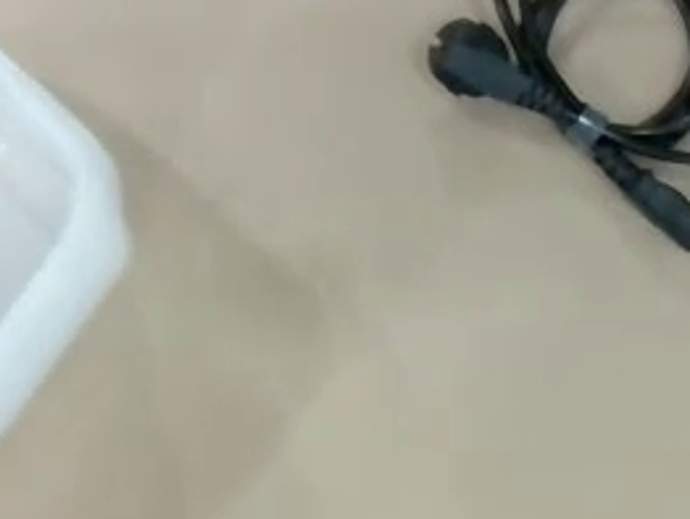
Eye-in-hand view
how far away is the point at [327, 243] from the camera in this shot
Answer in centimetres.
44.5 cm

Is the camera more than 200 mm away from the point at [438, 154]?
Yes

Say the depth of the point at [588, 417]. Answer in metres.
0.425 m

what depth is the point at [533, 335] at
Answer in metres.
0.432 m

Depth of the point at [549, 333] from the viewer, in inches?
17.0 in

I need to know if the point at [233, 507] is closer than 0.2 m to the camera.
No

